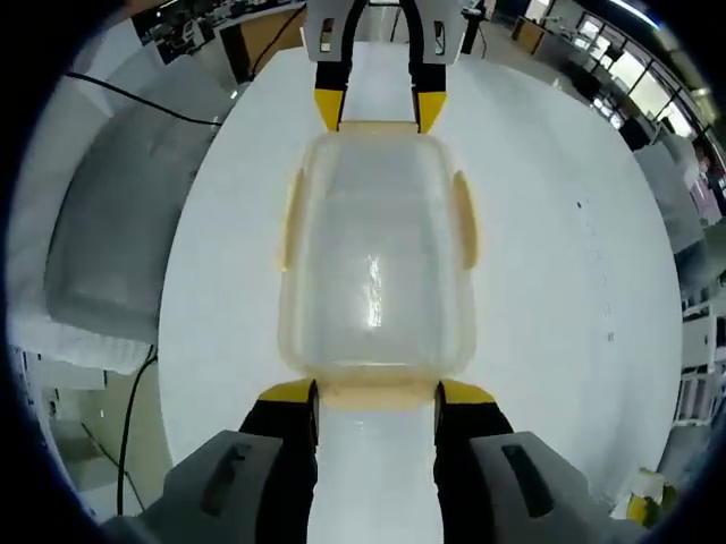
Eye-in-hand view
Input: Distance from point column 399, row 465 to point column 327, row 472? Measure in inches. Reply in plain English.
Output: The segment joining point column 327, row 472 and point column 399, row 465 has a length of 2.8 in.
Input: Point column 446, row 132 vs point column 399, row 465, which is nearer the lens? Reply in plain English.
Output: In the comparison between point column 446, row 132 and point column 399, row 465, the closer to the camera is point column 399, row 465.
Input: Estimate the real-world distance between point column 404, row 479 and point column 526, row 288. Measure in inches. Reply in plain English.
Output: The 3D distance between point column 404, row 479 and point column 526, row 288 comes to 9.4 in.
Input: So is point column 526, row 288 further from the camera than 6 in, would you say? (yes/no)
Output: yes
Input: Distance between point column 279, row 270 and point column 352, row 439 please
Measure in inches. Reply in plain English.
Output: The straight-line distance between point column 279, row 270 and point column 352, row 439 is 7.0 in.
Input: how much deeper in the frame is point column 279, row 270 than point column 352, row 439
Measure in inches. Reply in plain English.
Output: The depth gap between point column 352, row 439 and the farther point column 279, row 270 is 1.6 in.
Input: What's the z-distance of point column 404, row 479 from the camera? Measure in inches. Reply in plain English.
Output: Looking through the camera, point column 404, row 479 is about 6.8 in away.
